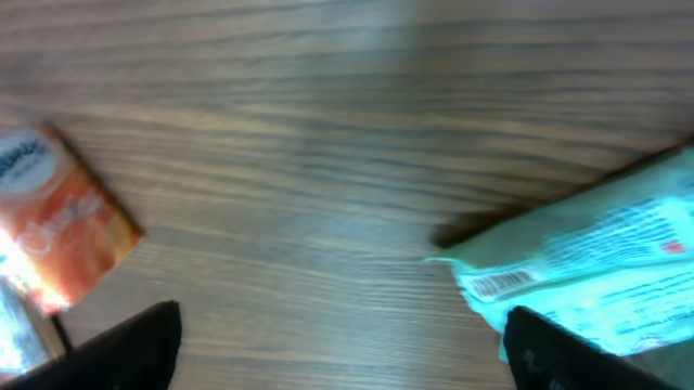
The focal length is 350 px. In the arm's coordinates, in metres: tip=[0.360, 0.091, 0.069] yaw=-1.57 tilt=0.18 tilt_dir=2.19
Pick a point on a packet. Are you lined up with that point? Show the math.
Packet: pixel (68, 233)
Where the gripper would land: (368, 187)
Gap right in the picture ≈ -0.137 m
Gap up in the picture ≈ -0.021 m
Picture right, in the arm's axes = (cos(yaw), sin(yaw)) = (cos(-1.57), sin(-1.57)) = (0.001, -1.000)
Picture up, in the arm's axes = (-sin(yaw), cos(yaw)) = (1.000, 0.001)
Move = gap right * picture right + gap up * picture up = -0.137 * (0.001, -1.000) + (-0.021) * (1.000, 0.001) = (-0.021, 0.137) m
Target = tip + move = (0.360, 0.091) + (-0.021, 0.137) = (0.339, 0.228) m
Length of the move = sqrt((-0.021)^2 + 0.137^2) = 0.139 m
Lined up (within 0.02 m)? 0.139 >= 0.02, so no
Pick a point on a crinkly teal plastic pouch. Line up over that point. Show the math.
Crinkly teal plastic pouch: pixel (587, 260)
Where the gripper would land: (368, 187)
Gap right in the picture ≈ 0.086 m
Gap up in the picture ≈ -0.012 m
Picture right, in the arm's axes = (cos(yaw), sin(yaw)) = (cos(-1.57), sin(-1.57)) = (0.001, -1.000)
Picture up, in the arm's axes = (-sin(yaw), cos(yaw)) = (1.000, 0.001)
Move = gap right * picture right + gap up * picture up = 0.086 * (0.001, -1.000) + (-0.012) * (1.000, 0.001) = (-0.012, -0.086) m
Target = tip + move = (0.360, 0.091) + (-0.012, -0.086) = (0.348, 0.005) m
Length of the move = sqrt((-0.012)^2 + (-0.086)^2) = 0.087 m
Lined up already (within 0.02 m)? 0.087 >= 0.02, so no
